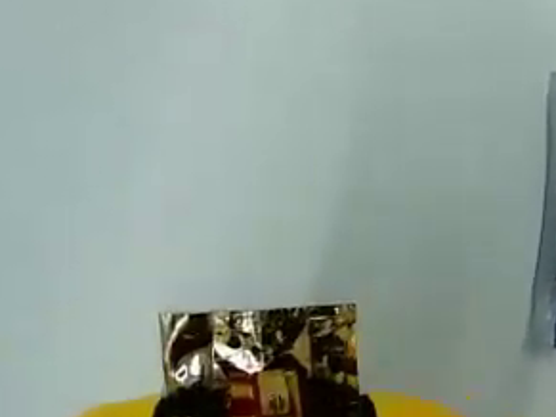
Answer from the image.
Taking depth into account, what's the distance between the spot at pixel column 270, row 368 and the white counter located at column 121, row 81 in cm? Answer in JSON. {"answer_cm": 11.4}
i need the depth for the white counter located at column 121, row 81
I need it in cm. Answer in JSON. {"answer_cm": 13.8}
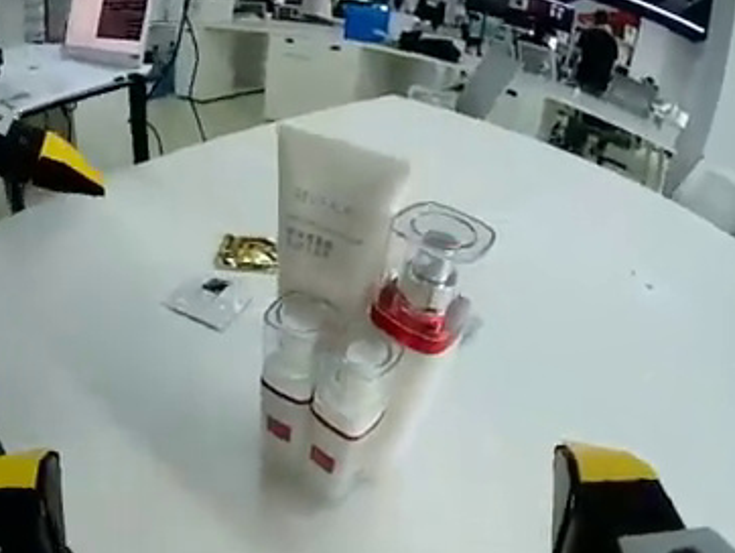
Taking depth into account, what's the distance between the red collar located at column 417, row 324 and the white tube located at column 338, row 206 in cm? Answer in JSON. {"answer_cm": 5.9}
i need the depth for the white tube located at column 338, row 206
I need it in cm. Answer in JSON. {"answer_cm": 17.7}
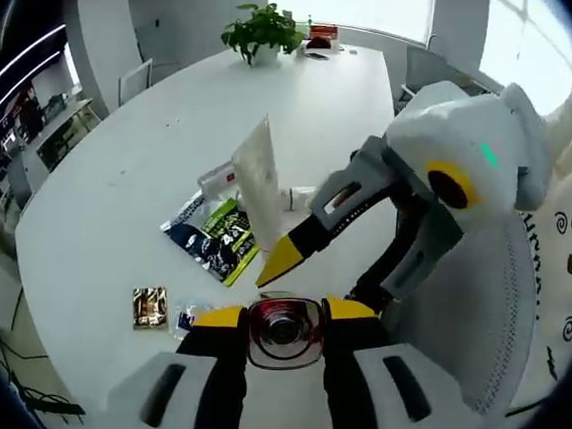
Taking depth into account, what's the distance between the potted plant located at column 260, row 31 and the flat dark-and-green packet located at column 215, row 236 in cm? Answer in JSON. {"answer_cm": 88.8}
i need the depth for the white box located at column 217, row 177
I need it in cm. Answer in JSON. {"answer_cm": 34.1}
